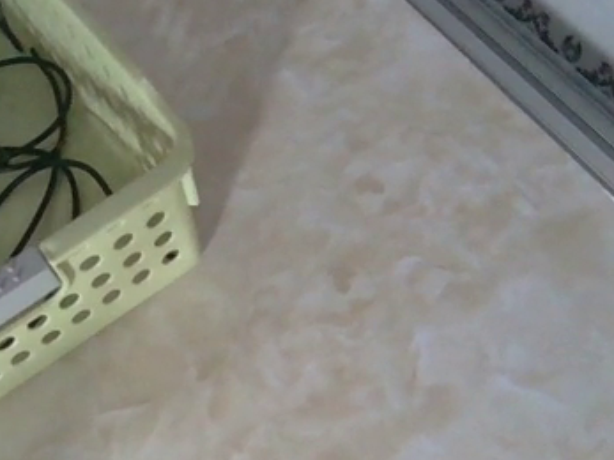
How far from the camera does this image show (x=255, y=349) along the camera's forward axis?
28.5 centimetres

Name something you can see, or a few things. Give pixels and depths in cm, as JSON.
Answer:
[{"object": "yellow-green perforated basket", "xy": [53, 324], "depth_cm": 26.2}]

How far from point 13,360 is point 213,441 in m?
0.086

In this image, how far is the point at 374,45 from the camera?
370 mm

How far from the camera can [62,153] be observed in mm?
341

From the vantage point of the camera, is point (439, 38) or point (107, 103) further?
point (439, 38)

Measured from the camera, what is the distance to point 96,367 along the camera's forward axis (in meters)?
0.283

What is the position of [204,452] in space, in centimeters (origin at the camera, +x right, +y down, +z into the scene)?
(-4.0, 8.7, 26.3)

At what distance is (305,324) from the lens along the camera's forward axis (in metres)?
0.290

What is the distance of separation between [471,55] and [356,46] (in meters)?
0.058

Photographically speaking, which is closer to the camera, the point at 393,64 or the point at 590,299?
the point at 590,299

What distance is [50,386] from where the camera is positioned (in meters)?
0.280

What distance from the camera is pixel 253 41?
37.7 centimetres

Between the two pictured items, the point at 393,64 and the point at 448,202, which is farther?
the point at 393,64

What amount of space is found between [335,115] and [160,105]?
0.393ft

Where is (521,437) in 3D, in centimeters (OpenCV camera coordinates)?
(7.9, 7.7, 26.2)

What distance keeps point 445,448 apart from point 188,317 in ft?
0.381

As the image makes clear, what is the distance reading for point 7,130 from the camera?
0.351m
